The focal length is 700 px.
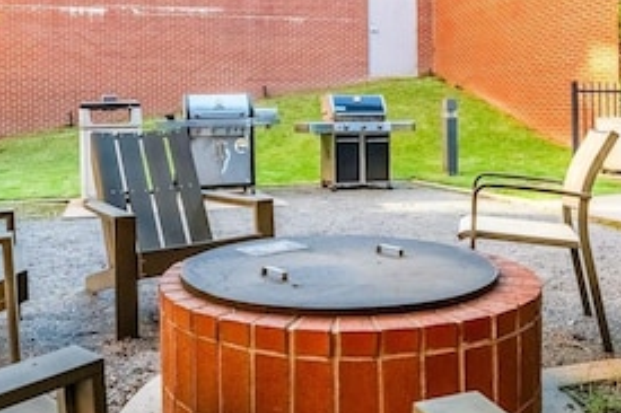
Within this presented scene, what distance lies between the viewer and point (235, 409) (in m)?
1.89

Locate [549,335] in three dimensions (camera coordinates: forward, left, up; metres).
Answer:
(3.38, -1.09, -0.57)

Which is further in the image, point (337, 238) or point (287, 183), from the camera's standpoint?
point (287, 183)

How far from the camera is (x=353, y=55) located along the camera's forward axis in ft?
48.9

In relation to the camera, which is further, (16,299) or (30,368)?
(16,299)

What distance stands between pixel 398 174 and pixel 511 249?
182 inches

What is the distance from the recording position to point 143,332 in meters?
3.36

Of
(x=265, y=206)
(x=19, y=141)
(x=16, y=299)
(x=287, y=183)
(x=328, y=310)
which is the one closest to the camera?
(x=328, y=310)

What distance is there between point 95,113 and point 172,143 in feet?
30.9

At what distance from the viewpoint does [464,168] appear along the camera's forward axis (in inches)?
399

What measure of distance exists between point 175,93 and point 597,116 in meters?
7.63

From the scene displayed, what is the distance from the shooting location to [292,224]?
6.09 m

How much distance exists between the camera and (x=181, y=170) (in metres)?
3.79

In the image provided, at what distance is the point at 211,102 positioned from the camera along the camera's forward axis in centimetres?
811

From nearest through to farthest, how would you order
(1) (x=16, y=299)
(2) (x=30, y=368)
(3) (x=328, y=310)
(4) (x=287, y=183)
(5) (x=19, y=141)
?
(2) (x=30, y=368)
(3) (x=328, y=310)
(1) (x=16, y=299)
(4) (x=287, y=183)
(5) (x=19, y=141)

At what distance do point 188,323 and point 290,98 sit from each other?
12.4 metres

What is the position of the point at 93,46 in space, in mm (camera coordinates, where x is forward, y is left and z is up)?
(12960, 4176, 3088)

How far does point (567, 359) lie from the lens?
3060 mm

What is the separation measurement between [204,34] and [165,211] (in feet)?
35.0

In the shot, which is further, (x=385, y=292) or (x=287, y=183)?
(x=287, y=183)

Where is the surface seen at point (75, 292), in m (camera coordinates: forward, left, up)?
(4.06, 1.36, -0.48)

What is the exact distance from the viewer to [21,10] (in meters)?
12.4

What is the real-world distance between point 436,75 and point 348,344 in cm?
1439
